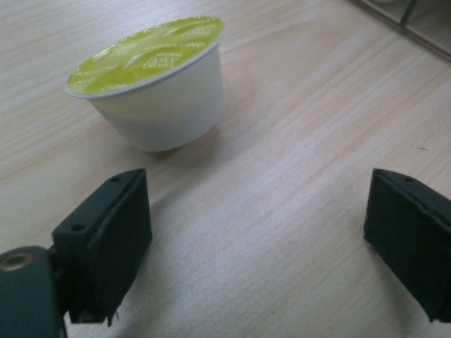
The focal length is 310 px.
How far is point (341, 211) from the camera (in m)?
0.111
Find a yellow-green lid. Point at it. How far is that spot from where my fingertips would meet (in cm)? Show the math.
Where the fingertips would meet: pixel (254, 189), depth ≈ 11.4 cm
Yellow-green lid: pixel (158, 51), depth ≈ 9.4 cm
Forward = object depth - fingertip depth = 9.4 - 11.4 = -2.0 cm
Right of the fingertips ≈ -3.1 cm
Down from the fingertips ≈ -4.4 cm
Straight-line distance = √(forward² + right² + down²) = √((-2.0)² + (-3.1)² + (-4.4)²) = 5.7 cm
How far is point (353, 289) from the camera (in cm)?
9.8
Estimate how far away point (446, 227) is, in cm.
6.1
